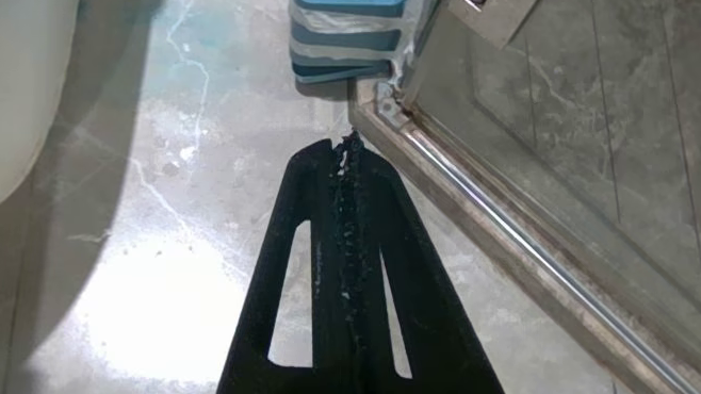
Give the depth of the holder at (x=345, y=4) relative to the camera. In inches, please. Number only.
22.3
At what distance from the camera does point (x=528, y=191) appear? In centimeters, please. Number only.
61.4
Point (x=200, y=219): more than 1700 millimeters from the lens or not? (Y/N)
N
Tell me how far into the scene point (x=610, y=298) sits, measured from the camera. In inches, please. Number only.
25.2
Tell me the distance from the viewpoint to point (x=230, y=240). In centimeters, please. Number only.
67.3
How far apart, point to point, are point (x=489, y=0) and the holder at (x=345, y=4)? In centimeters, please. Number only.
13.8
